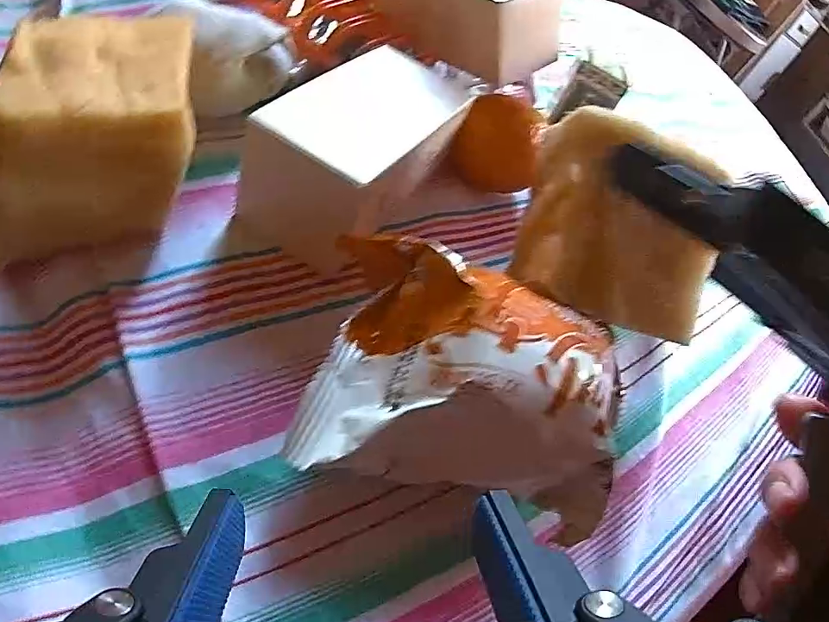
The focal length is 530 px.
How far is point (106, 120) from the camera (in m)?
0.139
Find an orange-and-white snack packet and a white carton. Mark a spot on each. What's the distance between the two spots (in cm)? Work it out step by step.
Orange-and-white snack packet: at (462, 377), depth ~ 13.9 cm
White carton: at (337, 152), depth ~ 16.8 cm
Difference in the image plane ~ 8.2 cm
Depth difference = 16.8 - 13.9 = 2.9 cm
Straight-line distance = sqrt(difference in the image plane**2 + depth difference**2) = sqrt(8.2**2 + 2.9**2) = 8.7 cm
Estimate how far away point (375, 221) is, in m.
0.204
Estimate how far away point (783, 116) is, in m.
1.617
